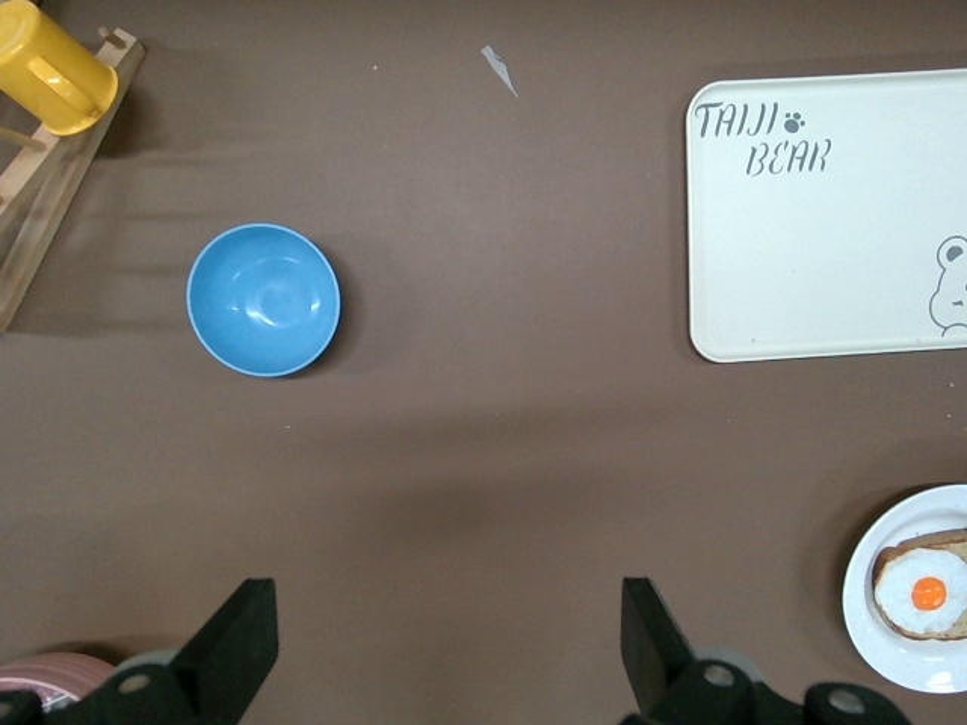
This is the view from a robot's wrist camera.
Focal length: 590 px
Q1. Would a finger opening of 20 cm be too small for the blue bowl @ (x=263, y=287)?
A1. no

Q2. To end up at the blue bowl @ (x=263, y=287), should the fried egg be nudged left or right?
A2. left

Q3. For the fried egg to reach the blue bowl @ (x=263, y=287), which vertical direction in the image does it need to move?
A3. up

